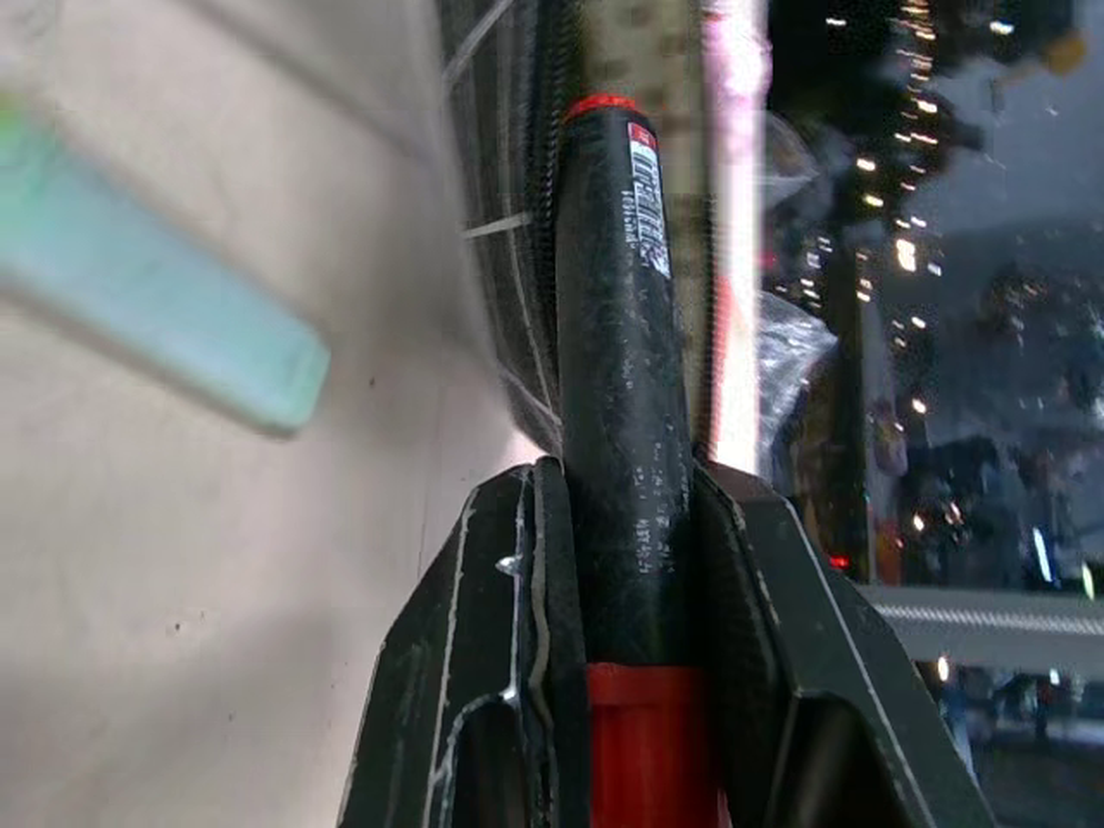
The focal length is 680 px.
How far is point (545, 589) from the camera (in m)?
0.07
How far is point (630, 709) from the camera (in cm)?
6.9
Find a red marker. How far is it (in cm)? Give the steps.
Pixel: (625, 432)
Edges: (565, 468), (692, 459)
Apparent span = √((692 - 565)² + (468 - 459)²) = 127 px
True span ≈ 1.6 cm
Distance from the camera = focal length · true span / apparent span = 680 · 1.6 / 127 = 8.6 cm
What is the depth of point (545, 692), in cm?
6.1
